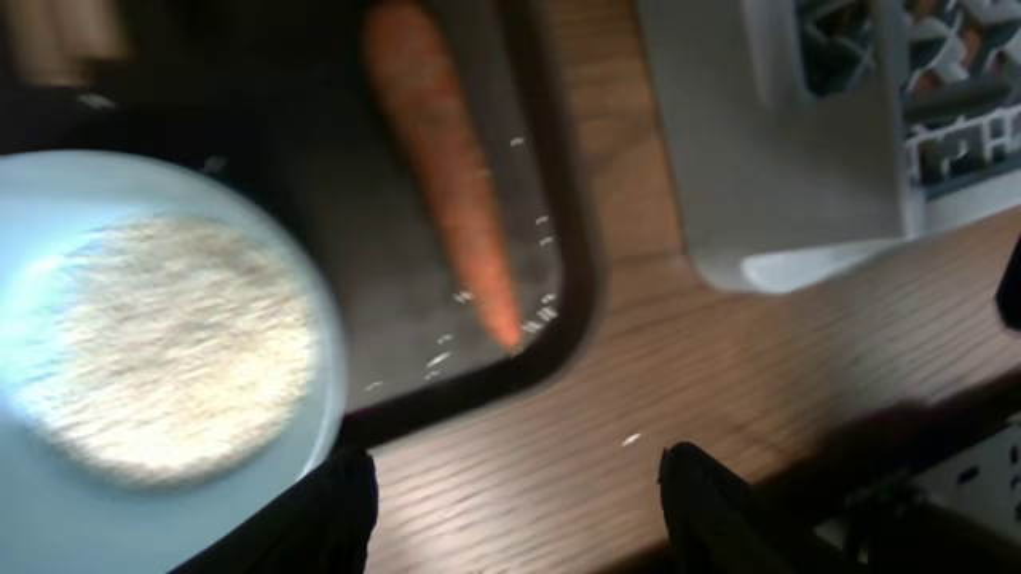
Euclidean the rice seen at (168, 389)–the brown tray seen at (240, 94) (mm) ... 103
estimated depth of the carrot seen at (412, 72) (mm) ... 171
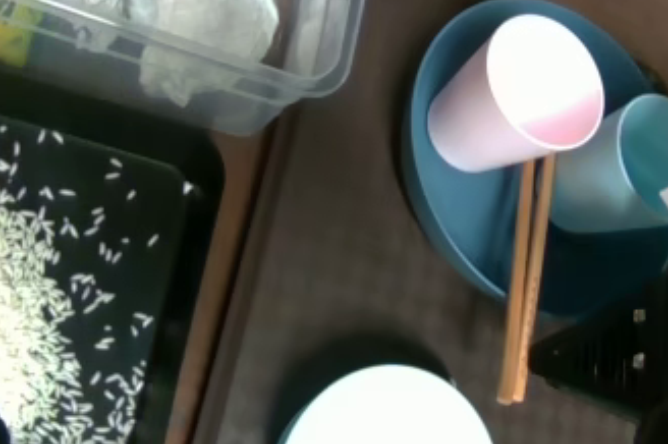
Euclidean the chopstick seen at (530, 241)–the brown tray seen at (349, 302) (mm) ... 109
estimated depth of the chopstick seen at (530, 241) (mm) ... 376
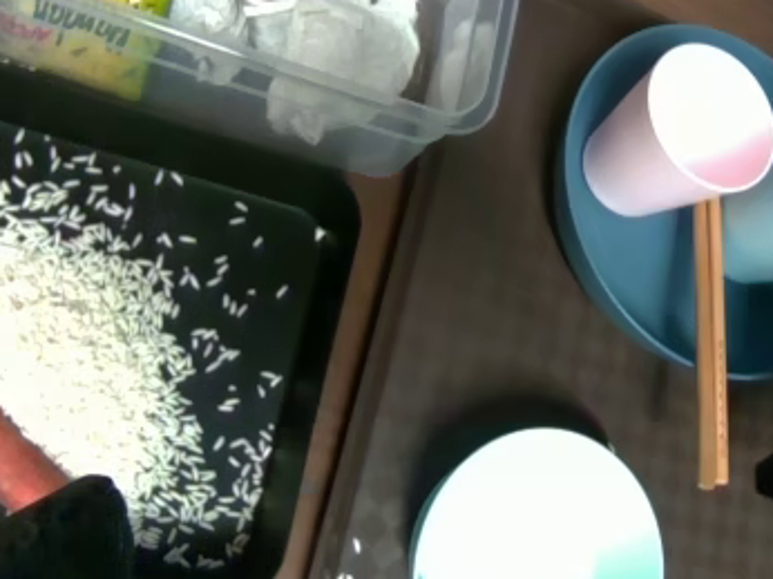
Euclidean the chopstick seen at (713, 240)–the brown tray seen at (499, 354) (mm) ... 134
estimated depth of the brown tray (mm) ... 378
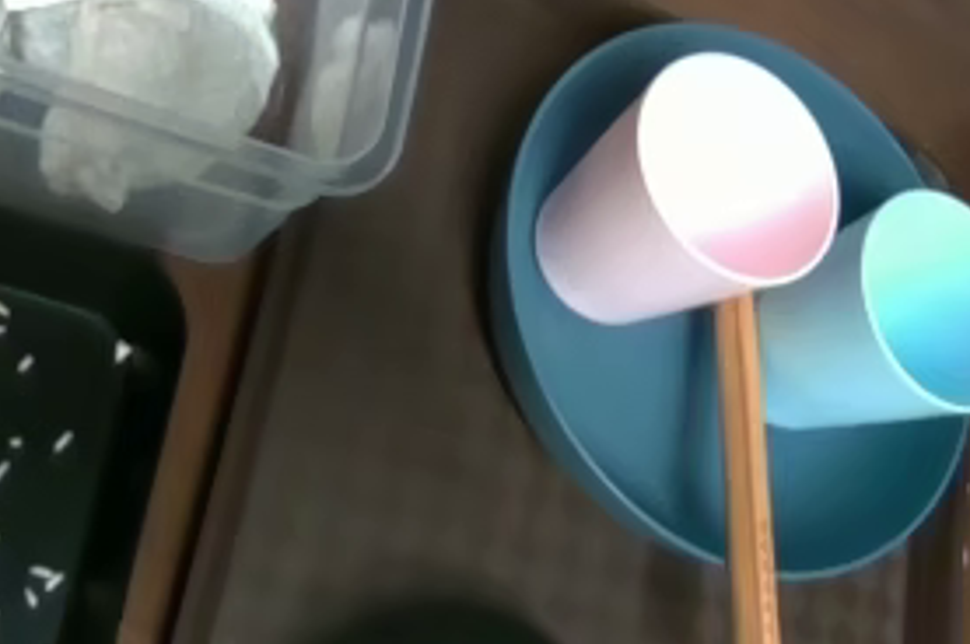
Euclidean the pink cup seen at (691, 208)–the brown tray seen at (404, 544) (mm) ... 142
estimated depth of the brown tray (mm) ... 377
